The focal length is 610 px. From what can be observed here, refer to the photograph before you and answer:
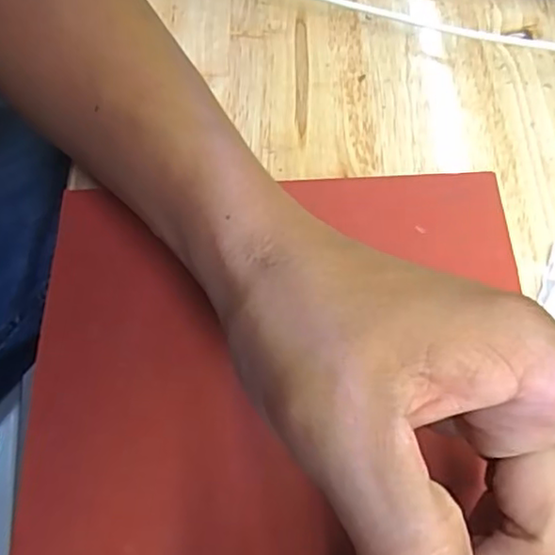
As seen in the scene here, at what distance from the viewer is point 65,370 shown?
24.9cm

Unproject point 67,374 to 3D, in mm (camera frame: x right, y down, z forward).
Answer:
(-80, 34, 249)

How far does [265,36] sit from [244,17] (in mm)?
19

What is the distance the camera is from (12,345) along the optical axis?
469mm

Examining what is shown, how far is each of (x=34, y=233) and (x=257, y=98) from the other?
0.233 metres

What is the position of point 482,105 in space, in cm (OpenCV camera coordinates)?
(10.3, -8.7, 29.1)

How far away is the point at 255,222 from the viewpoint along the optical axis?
0.183m

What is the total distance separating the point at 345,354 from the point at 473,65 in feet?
0.706

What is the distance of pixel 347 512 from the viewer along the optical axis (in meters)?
0.134

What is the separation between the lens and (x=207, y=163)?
0.192m

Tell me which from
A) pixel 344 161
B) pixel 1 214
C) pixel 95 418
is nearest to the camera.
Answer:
pixel 95 418

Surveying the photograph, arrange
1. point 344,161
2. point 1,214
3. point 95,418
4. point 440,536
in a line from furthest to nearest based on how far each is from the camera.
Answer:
point 1,214 → point 344,161 → point 95,418 → point 440,536

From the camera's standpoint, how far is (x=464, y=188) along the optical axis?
273 millimetres

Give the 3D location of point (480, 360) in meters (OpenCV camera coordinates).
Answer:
(0.047, 0.018, 0.146)

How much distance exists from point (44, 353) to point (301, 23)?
20.1cm

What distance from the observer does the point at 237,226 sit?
18.2 cm

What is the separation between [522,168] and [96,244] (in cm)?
19.7

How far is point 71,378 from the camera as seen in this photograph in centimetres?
24.8

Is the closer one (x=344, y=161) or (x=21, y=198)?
(x=344, y=161)

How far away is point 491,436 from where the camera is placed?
0.165m

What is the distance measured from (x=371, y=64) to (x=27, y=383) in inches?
16.57

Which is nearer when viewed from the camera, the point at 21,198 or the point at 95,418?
the point at 95,418
